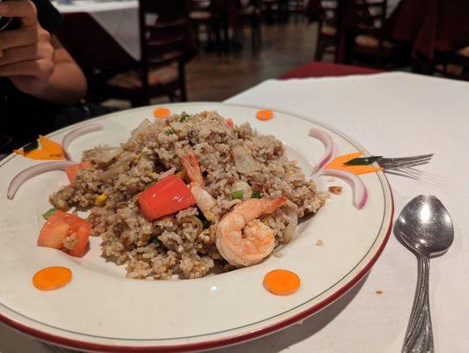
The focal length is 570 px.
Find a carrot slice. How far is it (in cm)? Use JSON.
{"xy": [350, 168], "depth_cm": 44.7}
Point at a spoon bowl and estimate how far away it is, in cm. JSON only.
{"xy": [425, 226], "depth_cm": 40.2}
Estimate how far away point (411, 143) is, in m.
0.534
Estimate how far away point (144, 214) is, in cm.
39.9
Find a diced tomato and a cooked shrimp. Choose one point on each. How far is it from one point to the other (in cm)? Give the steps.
Diced tomato: at (165, 198), depth ≈ 39.3 cm
Cooked shrimp: at (247, 232), depth ≈ 37.4 cm
Offset across the image ≈ 6.0 cm
Depth offset = 39.3 - 37.4 = 1.9 cm
Total distance = √(offset across the image² + depth offset²) = √(6.0² + 1.9²) = 6.3 cm
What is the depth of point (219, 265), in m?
0.392
